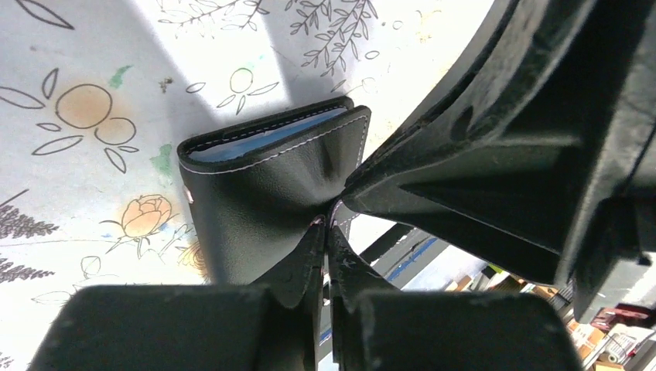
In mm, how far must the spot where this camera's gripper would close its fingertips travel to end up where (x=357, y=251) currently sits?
107

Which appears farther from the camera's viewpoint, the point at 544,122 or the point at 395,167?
the point at 395,167

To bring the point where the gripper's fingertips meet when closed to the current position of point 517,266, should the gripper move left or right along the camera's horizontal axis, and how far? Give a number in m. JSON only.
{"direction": "right", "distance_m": 0.061}

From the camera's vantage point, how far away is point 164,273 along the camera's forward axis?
0.454 ft

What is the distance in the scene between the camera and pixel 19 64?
7.2cm

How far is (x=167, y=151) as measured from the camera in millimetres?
106

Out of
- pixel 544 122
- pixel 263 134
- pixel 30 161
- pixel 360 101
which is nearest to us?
pixel 544 122

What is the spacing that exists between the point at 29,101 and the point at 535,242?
0.13 m

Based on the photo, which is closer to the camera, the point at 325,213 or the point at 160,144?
the point at 160,144

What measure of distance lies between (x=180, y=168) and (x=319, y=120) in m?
0.05

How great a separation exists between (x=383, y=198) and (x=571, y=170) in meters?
0.06

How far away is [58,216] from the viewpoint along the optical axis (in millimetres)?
97

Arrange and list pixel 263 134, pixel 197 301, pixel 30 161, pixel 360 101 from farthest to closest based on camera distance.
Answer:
pixel 360 101, pixel 263 134, pixel 30 161, pixel 197 301

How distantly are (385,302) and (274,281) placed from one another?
54mm

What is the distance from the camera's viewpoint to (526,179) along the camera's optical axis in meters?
0.09

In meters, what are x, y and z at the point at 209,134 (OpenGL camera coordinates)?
(-0.040, 0.018, -0.111)

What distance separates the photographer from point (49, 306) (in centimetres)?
11.4

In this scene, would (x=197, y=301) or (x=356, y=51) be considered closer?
(x=197, y=301)

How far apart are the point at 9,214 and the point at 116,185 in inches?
1.01

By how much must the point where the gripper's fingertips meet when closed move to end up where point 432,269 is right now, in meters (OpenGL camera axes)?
(0.133, -0.084, -0.275)

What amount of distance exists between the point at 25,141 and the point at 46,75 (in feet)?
0.06

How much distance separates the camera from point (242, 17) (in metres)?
0.10

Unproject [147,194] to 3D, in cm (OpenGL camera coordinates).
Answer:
(-6.1, -0.2, -11.1)

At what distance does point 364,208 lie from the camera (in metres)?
0.13

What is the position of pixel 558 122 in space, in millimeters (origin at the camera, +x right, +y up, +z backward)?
(40, 12, -58)

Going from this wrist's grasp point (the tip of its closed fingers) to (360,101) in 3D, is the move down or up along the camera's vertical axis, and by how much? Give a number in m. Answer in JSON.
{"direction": "up", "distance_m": 0.058}

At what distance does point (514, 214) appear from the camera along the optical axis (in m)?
0.09
